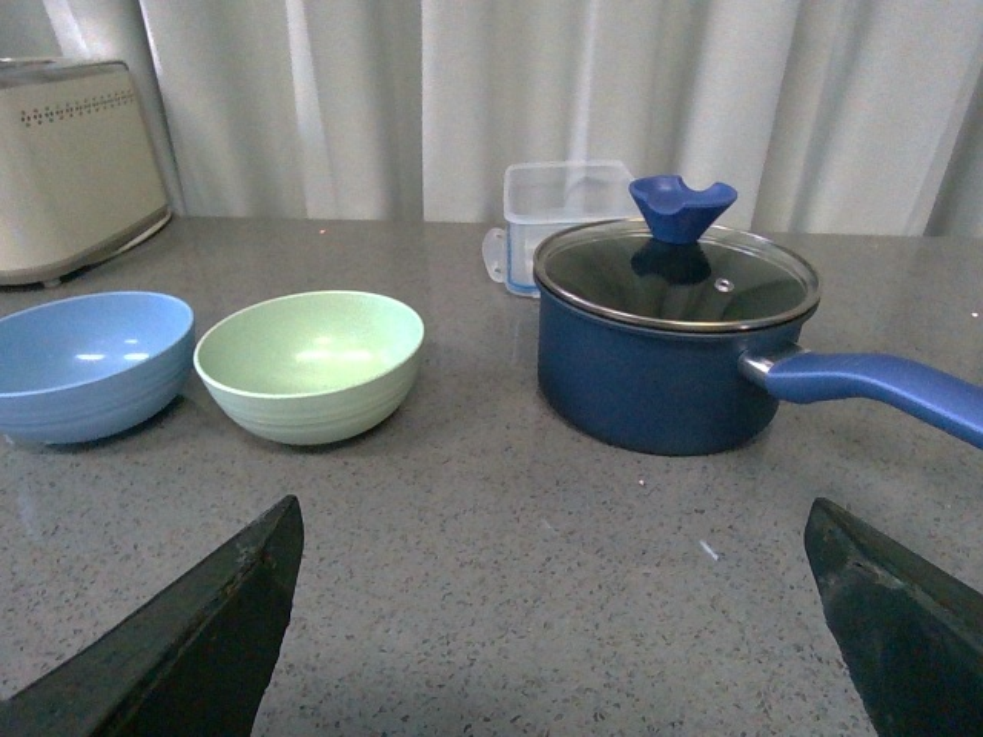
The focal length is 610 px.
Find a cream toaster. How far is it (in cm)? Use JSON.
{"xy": [83, 195], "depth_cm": 59.2}
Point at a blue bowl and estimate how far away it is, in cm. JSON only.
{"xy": [94, 364], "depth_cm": 41.6}
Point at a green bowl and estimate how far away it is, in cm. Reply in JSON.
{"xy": [312, 367], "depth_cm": 41.8}
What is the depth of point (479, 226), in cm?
71.7
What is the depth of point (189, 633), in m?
0.069
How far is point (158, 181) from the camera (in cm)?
71.6
